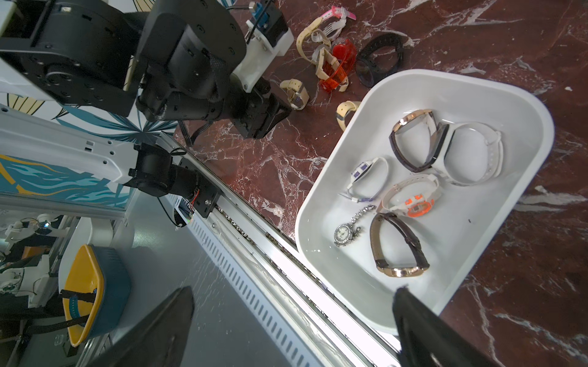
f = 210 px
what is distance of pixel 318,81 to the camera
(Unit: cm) 38.5 centimeters
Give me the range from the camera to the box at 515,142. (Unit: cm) 20.3 centimeters
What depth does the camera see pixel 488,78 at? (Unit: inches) 9.7 inches
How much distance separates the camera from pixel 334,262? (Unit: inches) 10.7 inches
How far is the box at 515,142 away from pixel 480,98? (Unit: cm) 5.2 centimeters
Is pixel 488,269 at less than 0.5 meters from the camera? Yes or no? Yes
